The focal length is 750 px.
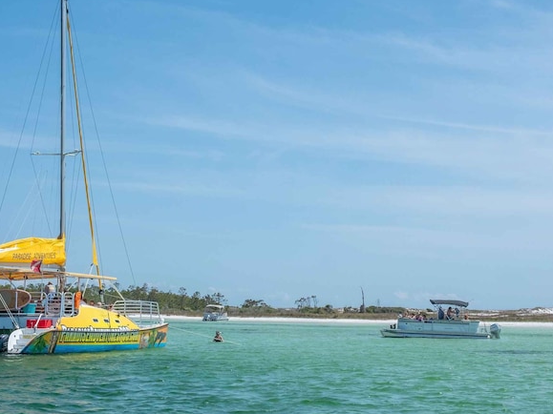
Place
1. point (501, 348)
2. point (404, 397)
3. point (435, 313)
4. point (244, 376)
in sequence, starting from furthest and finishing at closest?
point (435, 313) > point (501, 348) > point (244, 376) > point (404, 397)

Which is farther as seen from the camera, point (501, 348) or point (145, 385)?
point (501, 348)

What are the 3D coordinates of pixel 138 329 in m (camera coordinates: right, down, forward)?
(-7.42, 6.57, 39.99)

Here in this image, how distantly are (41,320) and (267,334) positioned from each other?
4635 cm

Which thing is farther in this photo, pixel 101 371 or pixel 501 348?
pixel 501 348

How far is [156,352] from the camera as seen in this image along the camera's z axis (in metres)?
40.4

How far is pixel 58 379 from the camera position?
26.2m

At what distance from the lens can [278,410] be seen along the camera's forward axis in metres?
20.8

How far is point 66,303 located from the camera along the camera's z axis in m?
35.4

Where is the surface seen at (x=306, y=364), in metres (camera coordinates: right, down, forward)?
(1.41, 7.61, 36.33)

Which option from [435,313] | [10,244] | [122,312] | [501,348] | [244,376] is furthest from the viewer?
[435,313]

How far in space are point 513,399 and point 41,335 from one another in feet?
64.8

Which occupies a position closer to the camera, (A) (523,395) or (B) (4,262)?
(A) (523,395)

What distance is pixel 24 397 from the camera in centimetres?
2172

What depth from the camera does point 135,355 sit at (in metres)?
37.2

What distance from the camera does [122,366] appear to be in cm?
3141

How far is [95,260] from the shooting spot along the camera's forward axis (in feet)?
138

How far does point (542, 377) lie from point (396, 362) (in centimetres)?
835

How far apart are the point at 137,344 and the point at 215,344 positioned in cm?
1367

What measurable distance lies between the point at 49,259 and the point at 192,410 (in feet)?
61.1

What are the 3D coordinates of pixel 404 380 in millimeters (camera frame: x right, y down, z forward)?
(5154, 6998, 30639)

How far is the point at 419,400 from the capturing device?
24.3 metres

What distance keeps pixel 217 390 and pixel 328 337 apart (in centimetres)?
4933
